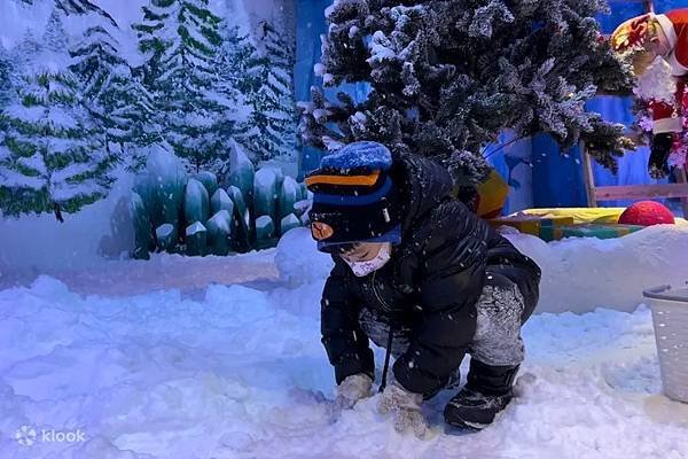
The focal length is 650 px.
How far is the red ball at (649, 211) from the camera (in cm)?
315.4
